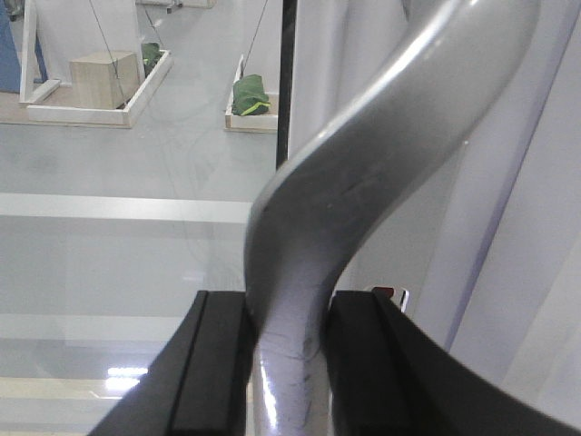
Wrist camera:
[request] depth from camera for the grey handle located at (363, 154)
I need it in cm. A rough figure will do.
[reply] About 8 centimeters.
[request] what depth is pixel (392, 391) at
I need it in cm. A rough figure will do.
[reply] It's about 8 centimeters away.
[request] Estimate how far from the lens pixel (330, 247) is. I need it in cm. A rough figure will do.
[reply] Pixel (330, 247) sits about 8 centimeters away.
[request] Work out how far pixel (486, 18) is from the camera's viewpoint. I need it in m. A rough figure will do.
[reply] That's 0.07 meters.
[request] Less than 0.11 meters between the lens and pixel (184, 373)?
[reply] yep
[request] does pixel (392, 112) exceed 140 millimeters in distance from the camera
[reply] nope
